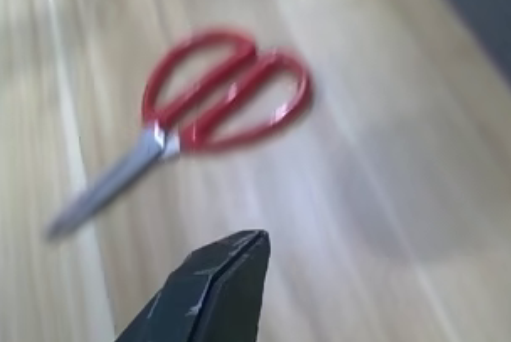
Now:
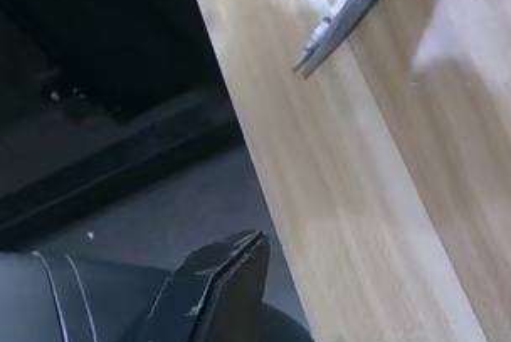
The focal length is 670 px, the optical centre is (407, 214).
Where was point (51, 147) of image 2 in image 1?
out of view
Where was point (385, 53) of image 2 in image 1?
[121, 232]
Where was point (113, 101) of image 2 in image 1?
out of view
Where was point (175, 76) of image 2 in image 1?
hidden
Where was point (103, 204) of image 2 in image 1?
out of view
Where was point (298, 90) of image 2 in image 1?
[41, 256]
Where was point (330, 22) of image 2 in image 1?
[79, 203]
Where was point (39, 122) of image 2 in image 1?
out of view
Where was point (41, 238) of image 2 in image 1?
out of view
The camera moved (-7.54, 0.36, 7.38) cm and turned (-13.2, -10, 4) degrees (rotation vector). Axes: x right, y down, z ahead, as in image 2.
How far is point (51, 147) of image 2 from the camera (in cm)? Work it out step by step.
Match in image 1: out of view, so can't triangulate
Depth by eye ≈ 105.2 cm
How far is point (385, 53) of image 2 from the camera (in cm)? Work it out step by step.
Match in image 1: (121, 232)
Lens distortion: small
Without the rotation = (121, 232) rotated by (13.2, 10, -4) degrees = (244, 94)
Shift in x = 244 - 385 = -141 px
Pixels from centre = 244 - 407 = -163 px
Depth = (focal length × move right - pixels from centre × move ahead) / shift = (670 × (-7.54) - (-163) × 7.38) / (-141) = (-5051.8 - (-1202.94)) / (-141) = -3848.86 / (-141) = 27.3 cm
